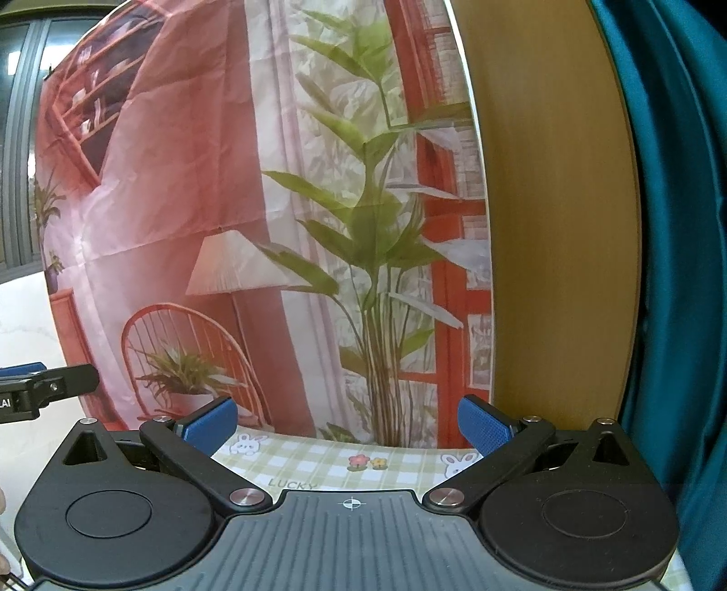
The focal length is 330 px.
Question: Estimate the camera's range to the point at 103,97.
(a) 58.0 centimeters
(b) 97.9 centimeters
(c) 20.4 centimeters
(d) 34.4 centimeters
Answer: a

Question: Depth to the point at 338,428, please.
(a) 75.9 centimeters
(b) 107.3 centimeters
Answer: a

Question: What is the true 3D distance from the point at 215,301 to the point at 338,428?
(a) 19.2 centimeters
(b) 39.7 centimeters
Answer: b

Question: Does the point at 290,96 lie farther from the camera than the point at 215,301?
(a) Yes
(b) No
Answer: b

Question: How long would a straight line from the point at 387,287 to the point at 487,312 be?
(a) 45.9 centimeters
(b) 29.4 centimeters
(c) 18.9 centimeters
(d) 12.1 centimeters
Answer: c

